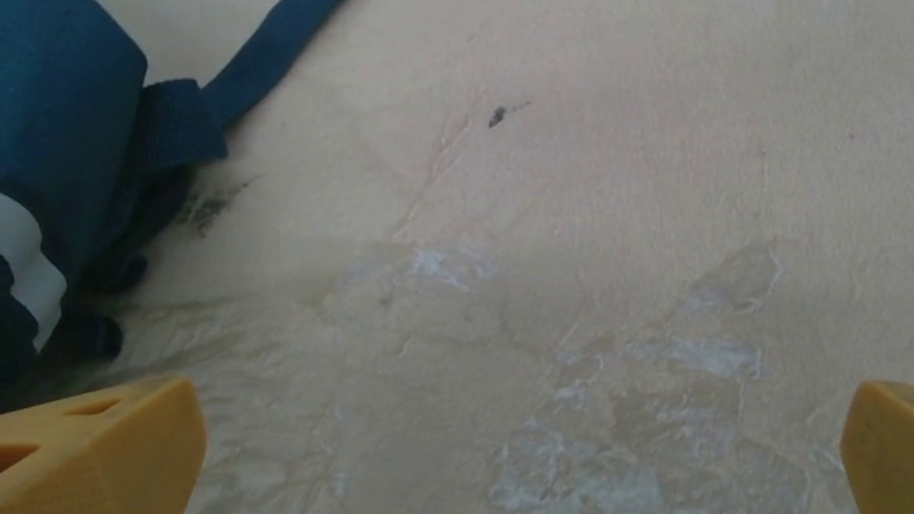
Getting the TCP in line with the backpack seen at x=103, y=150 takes 10.5 cm left and 1.2 cm up.
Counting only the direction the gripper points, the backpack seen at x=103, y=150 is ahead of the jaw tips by 7.4 cm.
